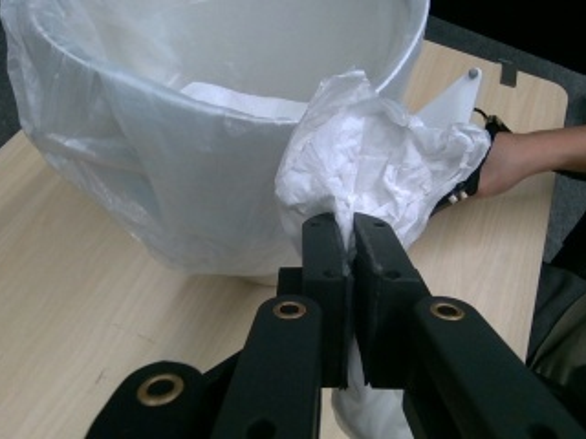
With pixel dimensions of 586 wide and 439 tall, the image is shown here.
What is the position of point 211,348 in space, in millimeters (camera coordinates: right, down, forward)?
(-73, 117, 361)

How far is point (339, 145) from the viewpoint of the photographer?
0.438ft

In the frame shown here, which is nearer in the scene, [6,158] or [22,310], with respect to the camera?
[22,310]

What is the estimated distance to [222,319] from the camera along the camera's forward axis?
1.227ft

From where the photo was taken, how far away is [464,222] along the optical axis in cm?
43.3

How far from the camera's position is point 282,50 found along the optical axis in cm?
32.3

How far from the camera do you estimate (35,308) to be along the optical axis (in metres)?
0.375

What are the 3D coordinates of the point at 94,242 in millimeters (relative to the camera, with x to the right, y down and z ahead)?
(-201, 23, 409)

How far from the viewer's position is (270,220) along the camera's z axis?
0.224 meters

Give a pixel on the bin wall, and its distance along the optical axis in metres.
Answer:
[195,183], 0.202 metres

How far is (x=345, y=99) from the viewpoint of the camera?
0.139m

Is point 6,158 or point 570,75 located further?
point 570,75

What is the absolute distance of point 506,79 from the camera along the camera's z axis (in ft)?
1.789

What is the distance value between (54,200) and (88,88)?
0.288 meters

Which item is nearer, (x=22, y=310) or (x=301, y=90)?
(x=301, y=90)

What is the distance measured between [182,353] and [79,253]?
0.149m

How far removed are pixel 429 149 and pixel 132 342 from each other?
32.4 cm

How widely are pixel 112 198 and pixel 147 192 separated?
0.100 feet

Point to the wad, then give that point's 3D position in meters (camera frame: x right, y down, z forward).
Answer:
(368, 156), at (0.026, -0.022, 0.136)
